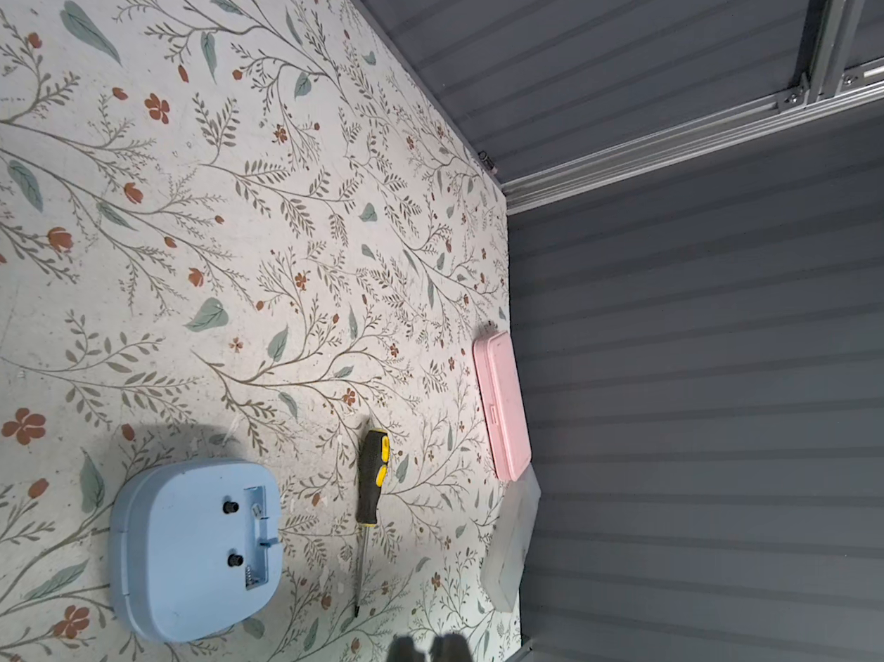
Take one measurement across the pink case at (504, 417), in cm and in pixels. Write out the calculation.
True size ≈ 19.7 cm
Edges: (490, 335), (516, 479)
Size in the image = √((516 − 490)² + (479 − 335)²) = 146 px
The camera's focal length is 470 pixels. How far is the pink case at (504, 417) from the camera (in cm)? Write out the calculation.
Depth = focal length × true size / size in the image = 470 × 19.7 / 146 = 63.4 cm
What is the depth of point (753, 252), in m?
0.659
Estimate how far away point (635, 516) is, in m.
0.698
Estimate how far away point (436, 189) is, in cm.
60.8
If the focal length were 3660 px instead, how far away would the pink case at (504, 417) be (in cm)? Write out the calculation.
Depth = focal length × true size / size in the image = 3660 × 19.7 / 146 = 493.8 cm
